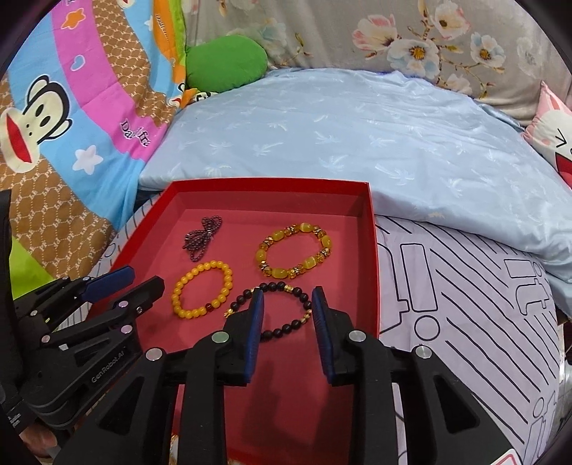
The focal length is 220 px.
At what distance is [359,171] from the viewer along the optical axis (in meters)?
0.25

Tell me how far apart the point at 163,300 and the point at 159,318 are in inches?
0.78

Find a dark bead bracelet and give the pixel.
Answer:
[273,285]

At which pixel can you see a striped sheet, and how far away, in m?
[464,286], 0.167 m

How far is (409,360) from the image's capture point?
6.6 centimetres

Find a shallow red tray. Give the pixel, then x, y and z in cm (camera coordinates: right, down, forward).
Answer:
[268,186], at (-2.0, -5.9, 23.6)

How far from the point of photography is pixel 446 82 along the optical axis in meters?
0.55

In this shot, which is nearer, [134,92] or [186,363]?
[186,363]

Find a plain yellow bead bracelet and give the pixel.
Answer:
[200, 269]

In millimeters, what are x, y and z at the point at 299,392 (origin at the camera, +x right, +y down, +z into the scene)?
(9, 112, 136)

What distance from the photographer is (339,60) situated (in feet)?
2.18

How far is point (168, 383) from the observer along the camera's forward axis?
60 mm

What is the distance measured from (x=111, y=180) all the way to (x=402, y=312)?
1.586 ft

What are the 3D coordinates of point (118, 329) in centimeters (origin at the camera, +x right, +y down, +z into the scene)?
(-8.7, 4.6, 8.3)

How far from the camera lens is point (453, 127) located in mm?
348

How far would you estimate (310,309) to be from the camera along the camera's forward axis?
177 millimetres

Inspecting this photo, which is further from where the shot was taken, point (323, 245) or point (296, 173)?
point (296, 173)

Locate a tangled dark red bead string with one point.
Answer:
[201, 237]

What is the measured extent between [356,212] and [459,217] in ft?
0.41

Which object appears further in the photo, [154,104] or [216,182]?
[154,104]

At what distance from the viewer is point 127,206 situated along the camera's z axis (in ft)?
1.01

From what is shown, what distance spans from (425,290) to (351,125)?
0.29 meters
